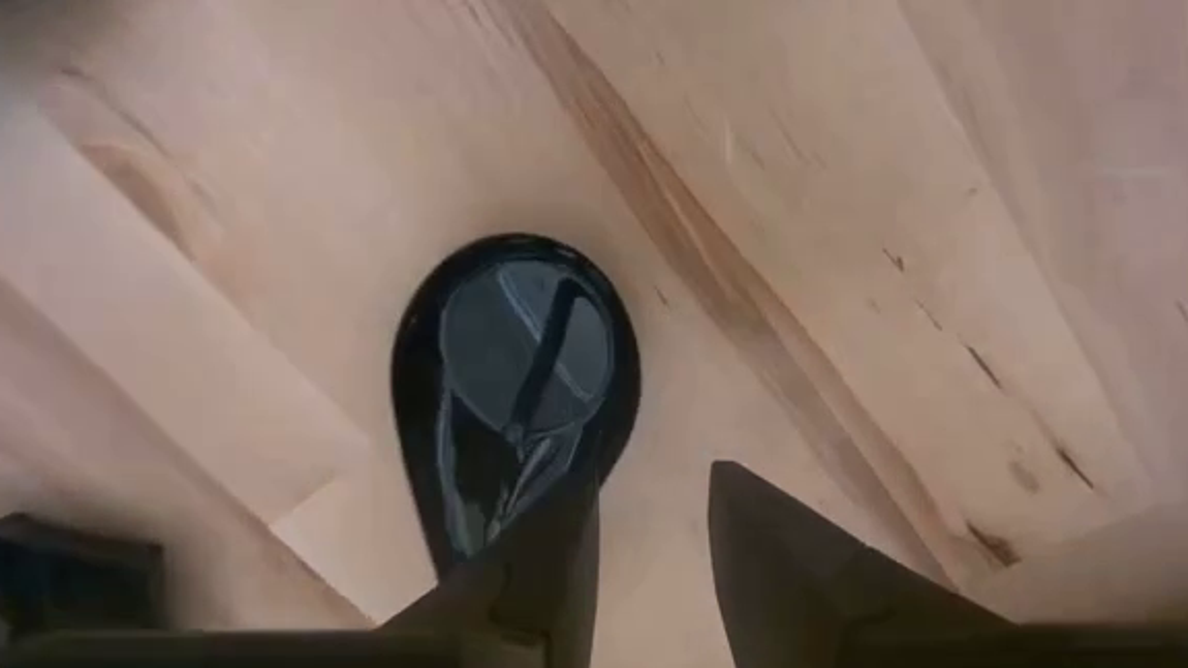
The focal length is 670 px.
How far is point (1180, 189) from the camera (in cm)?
11.6
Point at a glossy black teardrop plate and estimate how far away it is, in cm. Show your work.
Pixel: (513, 352)
Endpoints: (398, 425), (637, 358)
Apparent span = √((637 − 398)² + (425 − 358)²) = 248 px
Physical span ≈ 5.3 cm
Depth = focal length × physical span / apparent span = 670 × 5.3 / 248 = 14.3 cm
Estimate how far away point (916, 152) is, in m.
0.119
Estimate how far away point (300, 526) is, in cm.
18.3
